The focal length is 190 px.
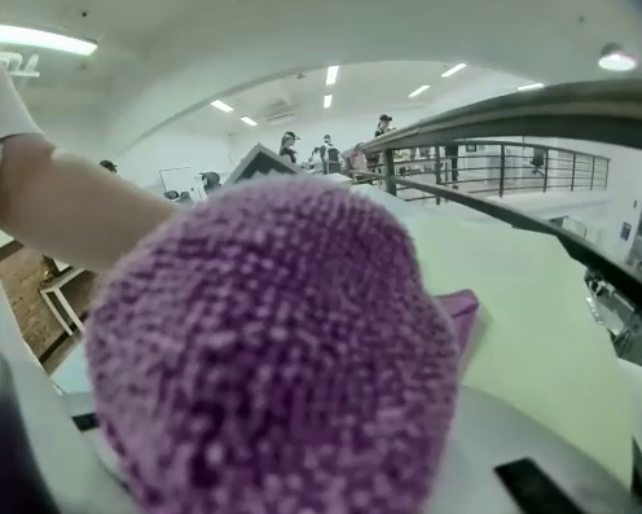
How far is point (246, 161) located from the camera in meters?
0.146

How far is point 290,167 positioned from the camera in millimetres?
157

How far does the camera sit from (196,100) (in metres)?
2.139

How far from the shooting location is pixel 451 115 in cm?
39.7

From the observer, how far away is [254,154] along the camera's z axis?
148 millimetres

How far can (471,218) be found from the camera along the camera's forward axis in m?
2.386
